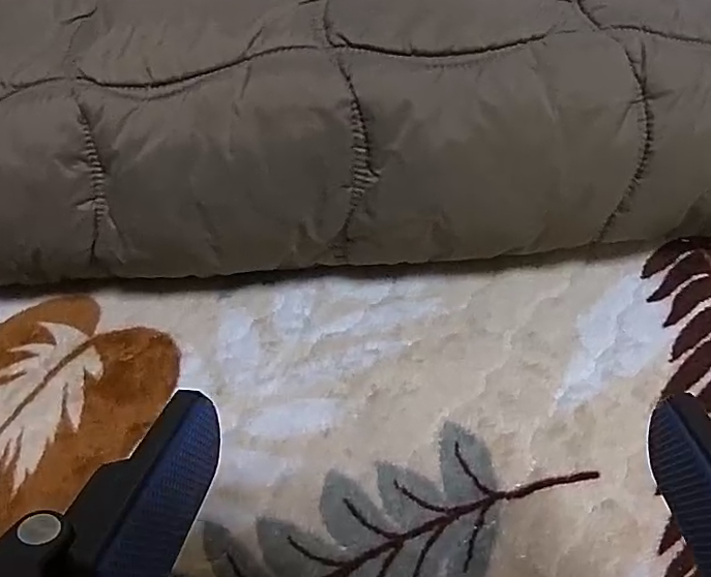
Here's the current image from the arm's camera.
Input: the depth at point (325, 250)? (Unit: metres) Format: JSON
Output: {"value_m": 0.235}
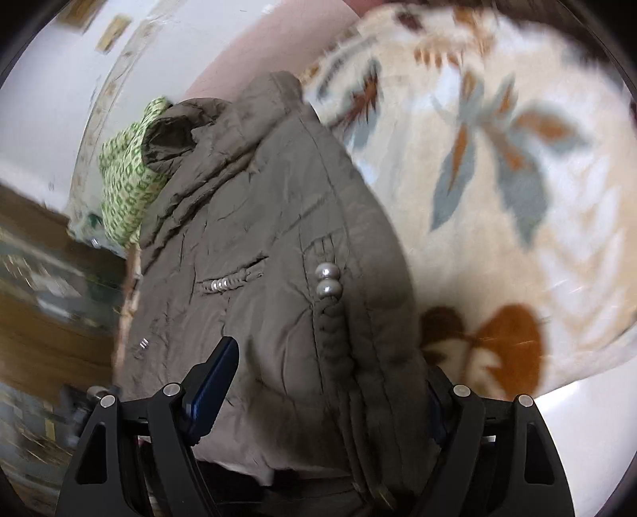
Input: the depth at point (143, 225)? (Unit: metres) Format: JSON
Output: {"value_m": 0.435}
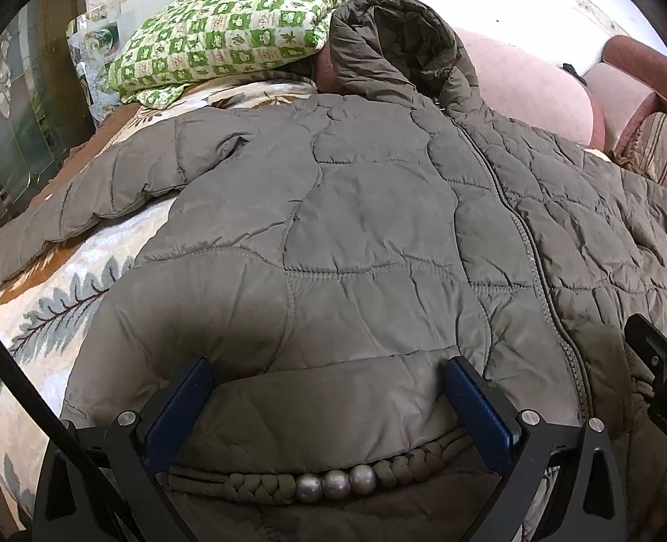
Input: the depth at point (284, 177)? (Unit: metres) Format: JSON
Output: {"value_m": 0.172}
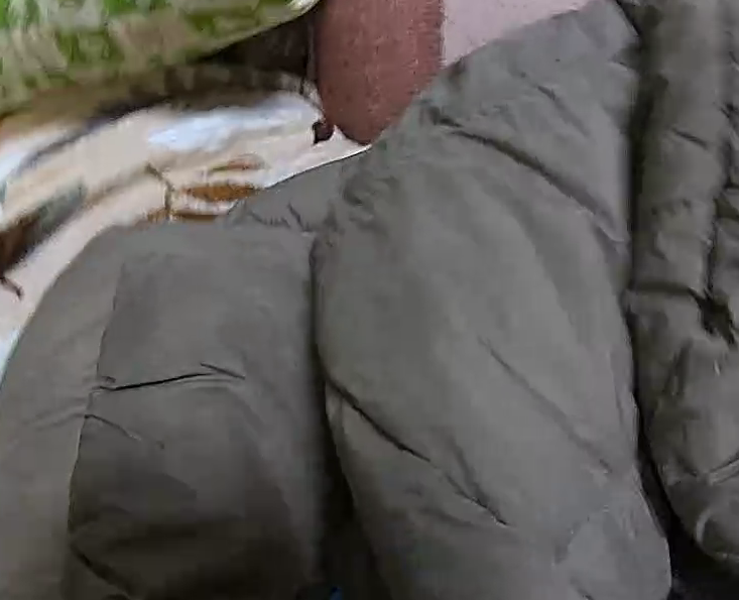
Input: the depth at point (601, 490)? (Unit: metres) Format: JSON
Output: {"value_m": 0.093}
